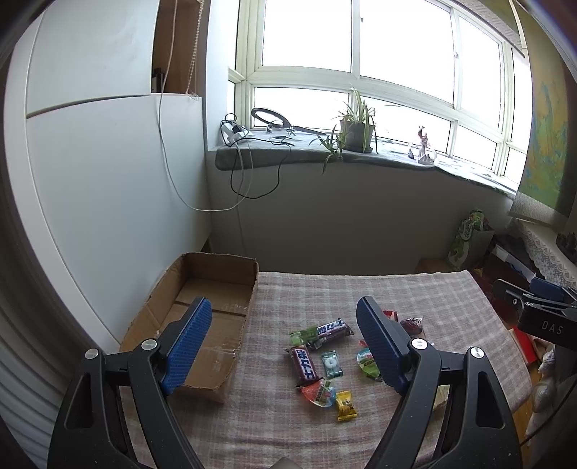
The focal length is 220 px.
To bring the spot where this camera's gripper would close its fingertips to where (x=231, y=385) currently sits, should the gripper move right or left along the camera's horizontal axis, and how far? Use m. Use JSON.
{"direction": "left", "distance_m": 0.075}

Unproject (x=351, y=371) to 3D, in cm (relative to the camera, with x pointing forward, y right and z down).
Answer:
(29.1, 10.5, 20.3)

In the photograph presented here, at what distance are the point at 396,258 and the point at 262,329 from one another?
2.595 ft

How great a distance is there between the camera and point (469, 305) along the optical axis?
14.96 inches

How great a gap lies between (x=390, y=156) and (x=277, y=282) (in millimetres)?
661

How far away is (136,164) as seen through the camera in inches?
13.78

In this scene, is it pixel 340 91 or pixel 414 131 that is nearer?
pixel 340 91

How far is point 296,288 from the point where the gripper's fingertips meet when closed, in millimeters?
323

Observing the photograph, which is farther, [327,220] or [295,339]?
[327,220]

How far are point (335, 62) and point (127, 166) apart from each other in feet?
4.635

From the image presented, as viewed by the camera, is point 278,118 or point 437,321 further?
point 278,118

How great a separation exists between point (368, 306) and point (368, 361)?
255 millimetres

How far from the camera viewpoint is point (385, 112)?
124.0cm

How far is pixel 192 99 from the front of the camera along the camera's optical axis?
0.533m

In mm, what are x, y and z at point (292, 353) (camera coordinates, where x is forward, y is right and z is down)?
(302, 12, 169)

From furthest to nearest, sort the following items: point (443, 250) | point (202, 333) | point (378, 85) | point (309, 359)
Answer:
point (378, 85) → point (443, 250) → point (309, 359) → point (202, 333)

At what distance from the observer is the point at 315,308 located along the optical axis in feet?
1.323

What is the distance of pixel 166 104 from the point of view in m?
0.408

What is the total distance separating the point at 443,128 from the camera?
1.239 m

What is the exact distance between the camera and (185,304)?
1.266 ft

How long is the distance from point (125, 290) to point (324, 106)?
4.816ft

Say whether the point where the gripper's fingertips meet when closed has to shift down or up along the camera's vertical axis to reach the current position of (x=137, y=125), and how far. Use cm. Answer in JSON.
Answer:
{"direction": "up", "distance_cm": 26.1}

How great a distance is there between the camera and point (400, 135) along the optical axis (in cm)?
131.8

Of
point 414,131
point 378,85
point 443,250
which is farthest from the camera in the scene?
point 414,131

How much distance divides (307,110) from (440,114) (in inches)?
40.41

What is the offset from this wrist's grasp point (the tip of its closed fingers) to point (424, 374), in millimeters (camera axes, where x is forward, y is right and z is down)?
(-75, 49, 12)

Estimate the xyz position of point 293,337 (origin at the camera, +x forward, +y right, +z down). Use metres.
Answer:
(0.325, 0.015, 0.151)
